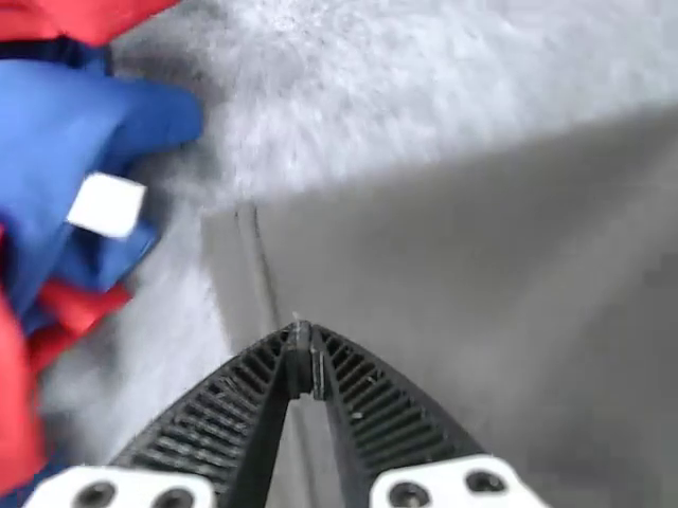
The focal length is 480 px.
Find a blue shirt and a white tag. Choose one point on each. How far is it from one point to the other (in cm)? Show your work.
Blue shirt: at (74, 128), depth ≈ 12.6 cm
White tag: at (106, 203), depth ≈ 13.3 cm
Difference across the image ≈ 2.0 cm
Depth difference = 13.3 − 12.6 = 0.7 cm
Distance = √(difference across the image² + depth difference²) = √(2.0² + 0.7²) = 2.1 cm
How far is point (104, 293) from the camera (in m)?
0.162
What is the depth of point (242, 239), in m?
0.169
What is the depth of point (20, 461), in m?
0.146
